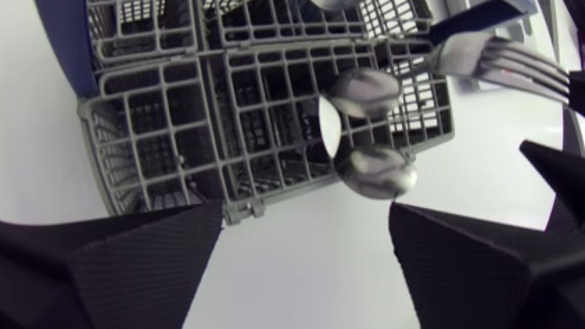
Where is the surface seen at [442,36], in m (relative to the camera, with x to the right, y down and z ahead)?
(0.101, -0.084, 0.181)

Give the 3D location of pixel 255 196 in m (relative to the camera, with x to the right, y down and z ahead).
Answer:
(-0.017, 0.015, 0.144)

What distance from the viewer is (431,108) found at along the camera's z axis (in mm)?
197

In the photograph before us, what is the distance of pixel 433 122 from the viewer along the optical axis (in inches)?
8.16

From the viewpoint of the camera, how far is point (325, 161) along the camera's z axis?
0.164 metres

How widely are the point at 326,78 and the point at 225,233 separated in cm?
16.0

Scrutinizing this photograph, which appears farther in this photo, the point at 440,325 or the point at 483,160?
the point at 483,160

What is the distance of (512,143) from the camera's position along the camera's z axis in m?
0.461

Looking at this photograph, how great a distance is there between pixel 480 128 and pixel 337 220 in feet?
0.926

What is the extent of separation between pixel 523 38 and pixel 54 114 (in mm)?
690

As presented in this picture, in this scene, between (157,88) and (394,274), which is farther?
(394,274)

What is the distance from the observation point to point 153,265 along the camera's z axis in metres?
0.066

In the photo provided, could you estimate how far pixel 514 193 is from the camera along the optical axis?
18.36 inches

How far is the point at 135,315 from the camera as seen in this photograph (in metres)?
0.058

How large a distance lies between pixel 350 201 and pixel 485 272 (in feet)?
0.856

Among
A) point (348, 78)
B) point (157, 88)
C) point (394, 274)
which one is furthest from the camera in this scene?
point (394, 274)

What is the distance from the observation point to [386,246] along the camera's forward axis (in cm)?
33.1

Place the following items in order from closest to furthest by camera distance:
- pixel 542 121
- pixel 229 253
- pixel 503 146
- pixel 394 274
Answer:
1. pixel 229 253
2. pixel 394 274
3. pixel 503 146
4. pixel 542 121

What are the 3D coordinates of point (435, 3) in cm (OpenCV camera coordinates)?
(20.7, -22.9, 37.6)

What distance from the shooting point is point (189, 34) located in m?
0.131

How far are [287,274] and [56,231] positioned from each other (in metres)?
0.251

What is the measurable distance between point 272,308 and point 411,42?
0.832 ft

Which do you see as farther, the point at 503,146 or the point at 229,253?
the point at 503,146
